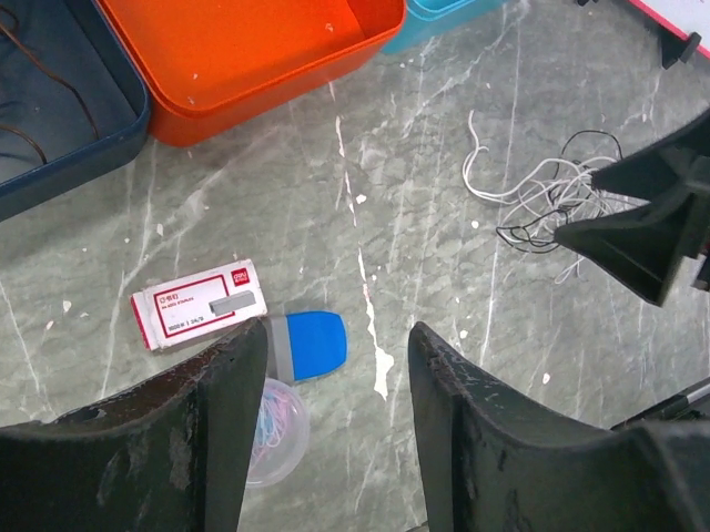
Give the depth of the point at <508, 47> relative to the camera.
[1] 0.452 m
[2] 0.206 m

1

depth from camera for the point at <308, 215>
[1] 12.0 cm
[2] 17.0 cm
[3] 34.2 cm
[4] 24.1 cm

3

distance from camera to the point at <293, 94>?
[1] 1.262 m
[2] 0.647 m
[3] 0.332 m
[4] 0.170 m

3

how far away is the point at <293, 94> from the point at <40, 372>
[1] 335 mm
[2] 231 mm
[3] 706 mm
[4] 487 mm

2

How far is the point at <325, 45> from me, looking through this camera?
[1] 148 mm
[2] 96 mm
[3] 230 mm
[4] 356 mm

4

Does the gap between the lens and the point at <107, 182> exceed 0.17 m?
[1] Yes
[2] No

1

